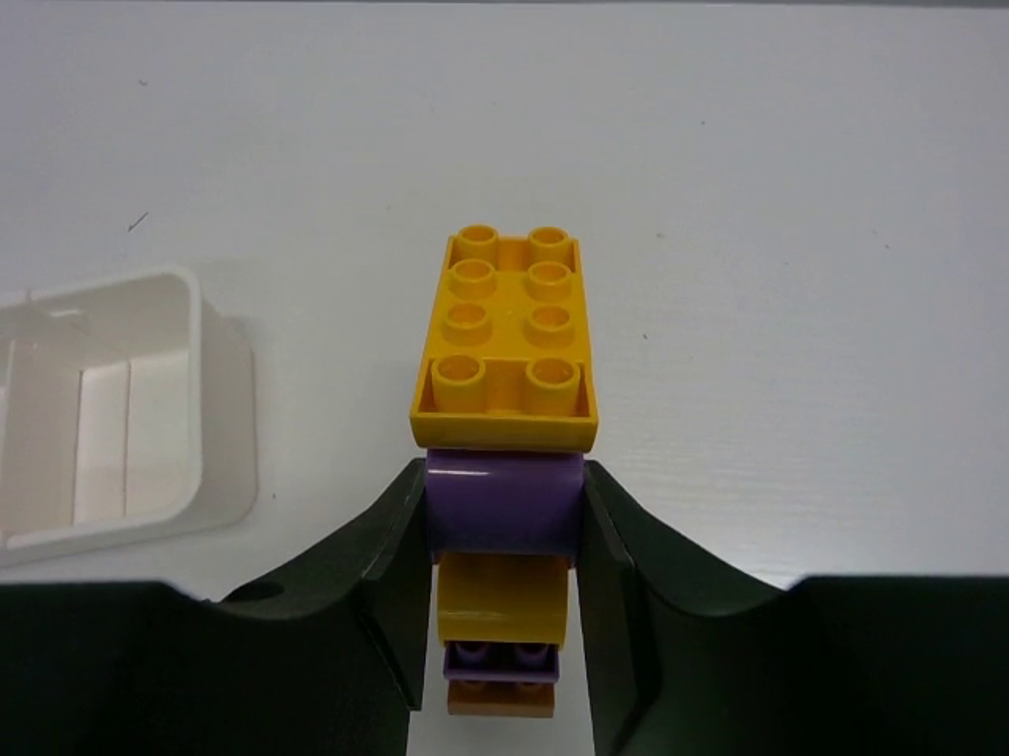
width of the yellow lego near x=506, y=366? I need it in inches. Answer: about 1.2 in
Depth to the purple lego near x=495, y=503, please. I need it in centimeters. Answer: about 11.7 cm
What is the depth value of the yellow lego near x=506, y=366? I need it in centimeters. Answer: about 10.8 cm
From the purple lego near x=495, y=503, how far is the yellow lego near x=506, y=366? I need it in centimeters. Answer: about 2.7 cm
